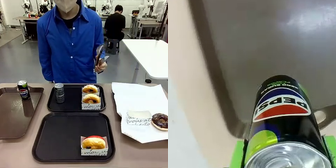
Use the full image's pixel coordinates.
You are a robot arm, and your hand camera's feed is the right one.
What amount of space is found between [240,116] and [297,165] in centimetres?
32.5

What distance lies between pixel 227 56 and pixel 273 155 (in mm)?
308

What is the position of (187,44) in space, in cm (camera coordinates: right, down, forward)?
(-12.5, -7.5, 41.1)

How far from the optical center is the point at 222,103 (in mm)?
413

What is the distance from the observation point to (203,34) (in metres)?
0.39

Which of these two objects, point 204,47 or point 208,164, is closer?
point 204,47

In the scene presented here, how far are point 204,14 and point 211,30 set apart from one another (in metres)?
0.03

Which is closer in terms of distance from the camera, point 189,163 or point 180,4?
point 180,4

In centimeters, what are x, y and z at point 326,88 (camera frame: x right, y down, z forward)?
(13.6, 0.8, 39.5)

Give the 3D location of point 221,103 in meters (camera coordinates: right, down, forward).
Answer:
(-0.058, 0.035, 0.411)

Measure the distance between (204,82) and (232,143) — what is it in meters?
0.14

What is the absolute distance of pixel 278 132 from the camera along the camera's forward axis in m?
0.12

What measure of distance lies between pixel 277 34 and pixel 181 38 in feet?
0.60

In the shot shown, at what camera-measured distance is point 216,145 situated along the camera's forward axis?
471 millimetres

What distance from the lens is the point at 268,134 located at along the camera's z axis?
124mm

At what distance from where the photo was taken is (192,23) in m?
0.37

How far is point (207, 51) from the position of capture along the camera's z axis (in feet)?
1.29

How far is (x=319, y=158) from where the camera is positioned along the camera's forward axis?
111 mm

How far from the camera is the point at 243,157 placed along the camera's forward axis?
122 millimetres

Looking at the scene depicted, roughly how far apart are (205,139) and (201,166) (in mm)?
84
